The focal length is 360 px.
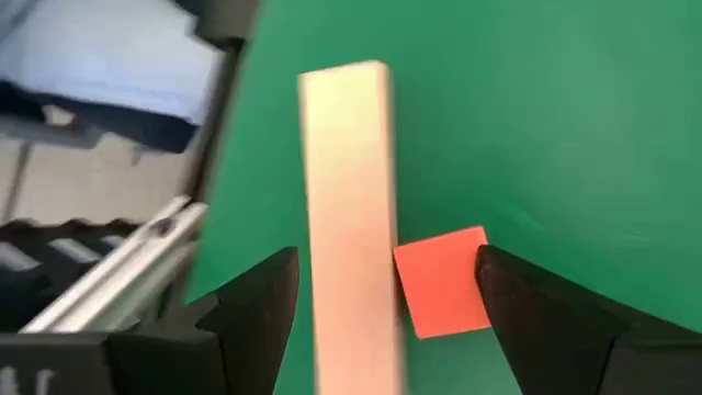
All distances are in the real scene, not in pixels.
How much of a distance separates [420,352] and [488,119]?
0.285ft

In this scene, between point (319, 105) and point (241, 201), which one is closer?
point (319, 105)

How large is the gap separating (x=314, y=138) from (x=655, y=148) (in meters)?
0.108

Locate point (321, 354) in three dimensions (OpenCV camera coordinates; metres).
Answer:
(-0.011, 0.054, 0.123)

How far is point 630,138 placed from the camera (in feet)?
0.361

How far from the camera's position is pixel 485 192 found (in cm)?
12.3

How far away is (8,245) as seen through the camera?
25.0 centimetres

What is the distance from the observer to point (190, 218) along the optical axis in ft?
0.535

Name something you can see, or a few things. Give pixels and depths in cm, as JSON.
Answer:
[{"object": "tan bar", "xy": [346, 219], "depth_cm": 12.1}, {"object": "red cube", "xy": [441, 282], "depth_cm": 11.1}]

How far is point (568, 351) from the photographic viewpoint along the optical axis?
0.067 metres

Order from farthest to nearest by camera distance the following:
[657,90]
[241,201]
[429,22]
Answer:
[241,201]
[429,22]
[657,90]

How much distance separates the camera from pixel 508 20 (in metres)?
0.123

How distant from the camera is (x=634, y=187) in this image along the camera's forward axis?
0.109 m

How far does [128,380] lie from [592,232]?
126 millimetres

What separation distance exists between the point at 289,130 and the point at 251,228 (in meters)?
0.045

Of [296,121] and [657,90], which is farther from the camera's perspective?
[296,121]

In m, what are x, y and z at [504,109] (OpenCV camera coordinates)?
(0.052, -0.031, 0.122)

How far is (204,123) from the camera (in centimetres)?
16.7
